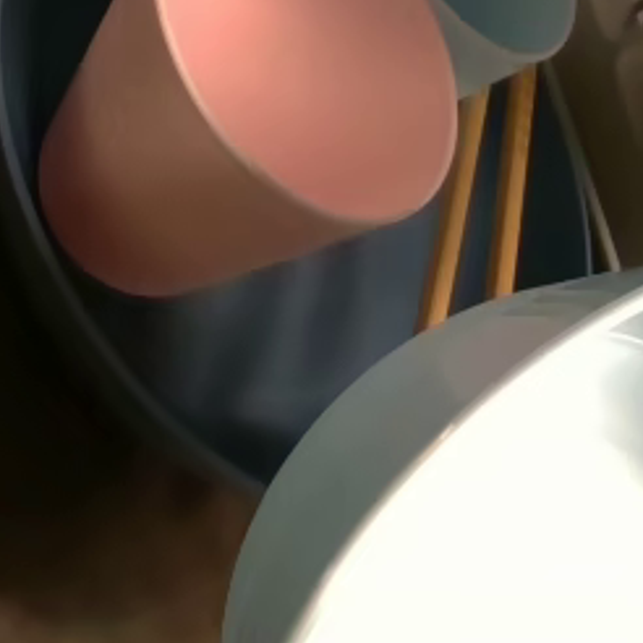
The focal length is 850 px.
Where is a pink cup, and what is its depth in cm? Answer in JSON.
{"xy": [252, 134], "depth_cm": 15.2}
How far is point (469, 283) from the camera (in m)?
0.24
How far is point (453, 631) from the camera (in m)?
0.13
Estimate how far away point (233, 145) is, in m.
0.15
